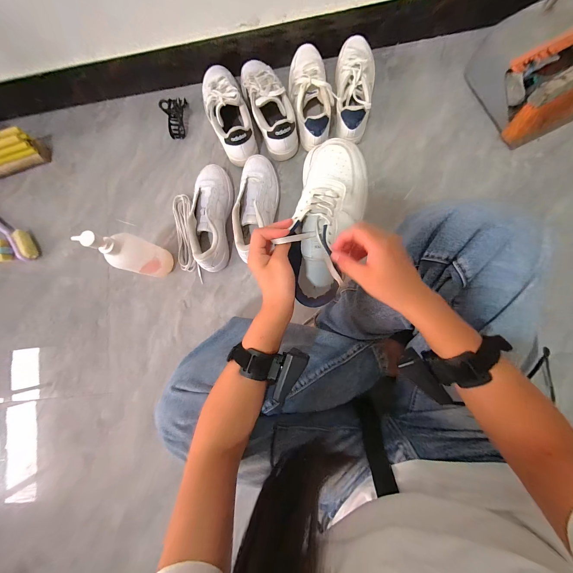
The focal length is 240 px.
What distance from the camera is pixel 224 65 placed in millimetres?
622

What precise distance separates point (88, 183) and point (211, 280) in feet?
1.543

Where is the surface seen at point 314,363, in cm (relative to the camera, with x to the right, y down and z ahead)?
(4.6, 12.8, 40.5)

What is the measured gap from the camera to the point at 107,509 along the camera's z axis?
527mm

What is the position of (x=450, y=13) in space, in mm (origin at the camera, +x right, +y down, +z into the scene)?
(377, -628, 563)

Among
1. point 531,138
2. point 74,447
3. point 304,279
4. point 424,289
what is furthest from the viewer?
point 74,447

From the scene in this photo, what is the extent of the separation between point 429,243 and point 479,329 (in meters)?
0.129

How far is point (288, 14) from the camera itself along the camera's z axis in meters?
0.543

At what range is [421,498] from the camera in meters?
0.314

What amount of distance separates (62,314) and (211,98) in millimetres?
677

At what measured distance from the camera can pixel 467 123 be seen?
582mm

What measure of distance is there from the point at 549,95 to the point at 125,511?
1254mm

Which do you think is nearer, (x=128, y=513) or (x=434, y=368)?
(x=434, y=368)

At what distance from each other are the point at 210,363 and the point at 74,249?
1.900 feet

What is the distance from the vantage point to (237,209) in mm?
529

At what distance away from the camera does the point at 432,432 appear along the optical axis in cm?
37.6

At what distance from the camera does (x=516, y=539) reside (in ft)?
0.830

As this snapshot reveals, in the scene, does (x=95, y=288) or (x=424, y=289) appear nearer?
(x=424, y=289)

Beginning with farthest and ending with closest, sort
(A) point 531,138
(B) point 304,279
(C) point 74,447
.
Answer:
(C) point 74,447, (A) point 531,138, (B) point 304,279

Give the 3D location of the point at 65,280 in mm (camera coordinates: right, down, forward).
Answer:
(-604, -16, 670)

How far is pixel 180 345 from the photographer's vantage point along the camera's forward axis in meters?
0.597

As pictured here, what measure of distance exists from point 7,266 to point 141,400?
0.520m

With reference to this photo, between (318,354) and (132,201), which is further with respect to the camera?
(132,201)
